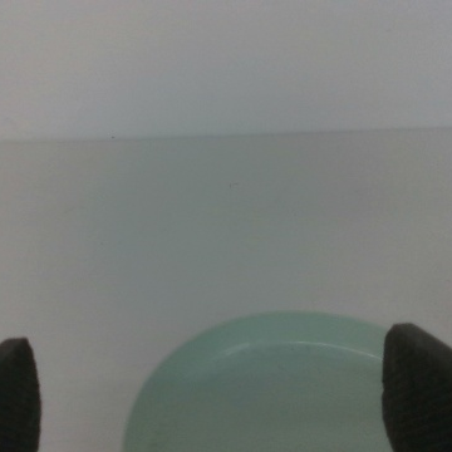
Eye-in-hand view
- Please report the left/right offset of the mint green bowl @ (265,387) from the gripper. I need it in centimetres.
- right: 3.4 centimetres
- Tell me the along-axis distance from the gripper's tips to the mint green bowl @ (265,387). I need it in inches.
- 6.2 inches
